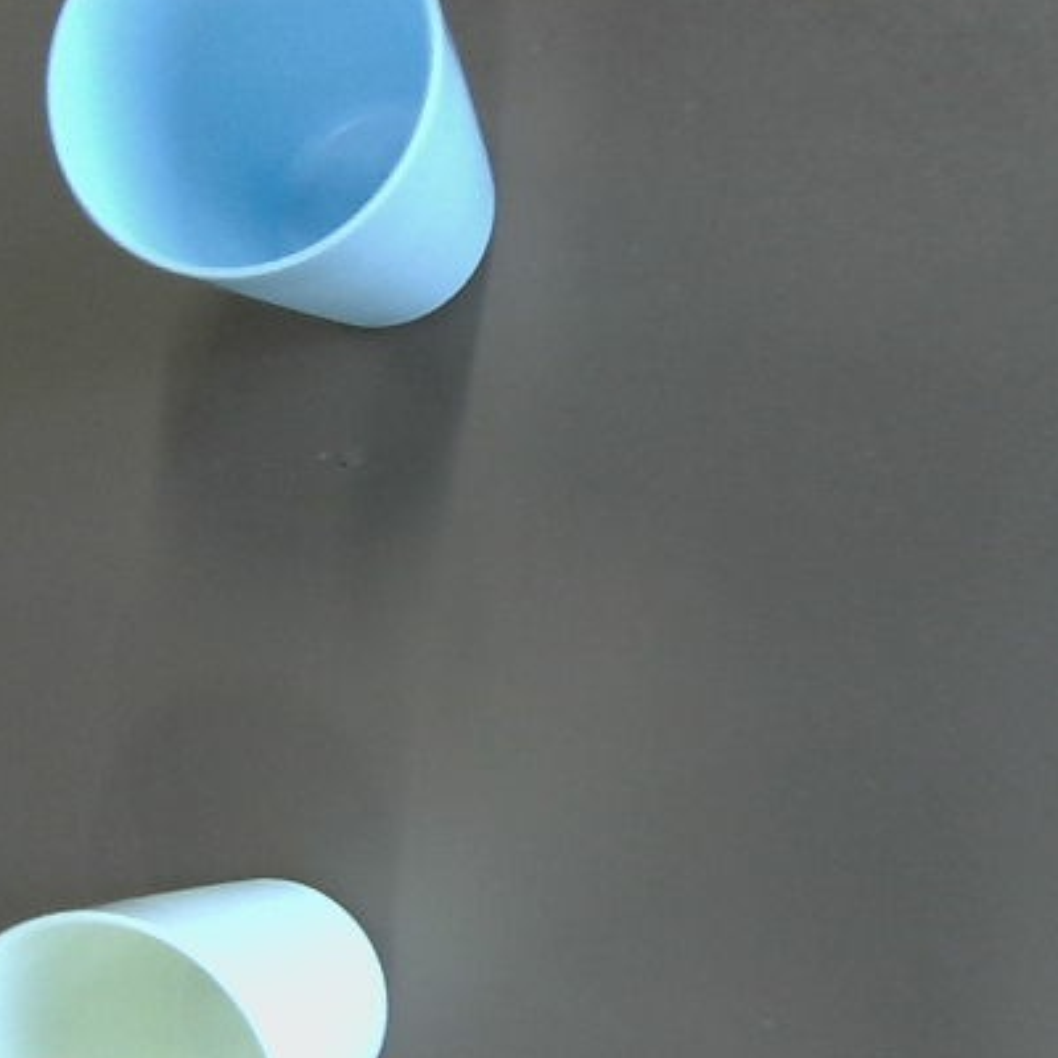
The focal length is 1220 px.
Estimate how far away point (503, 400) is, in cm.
29.8
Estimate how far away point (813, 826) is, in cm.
27.9
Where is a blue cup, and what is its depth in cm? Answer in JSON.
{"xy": [263, 122], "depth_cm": 28.4}
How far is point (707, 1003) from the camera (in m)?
0.282
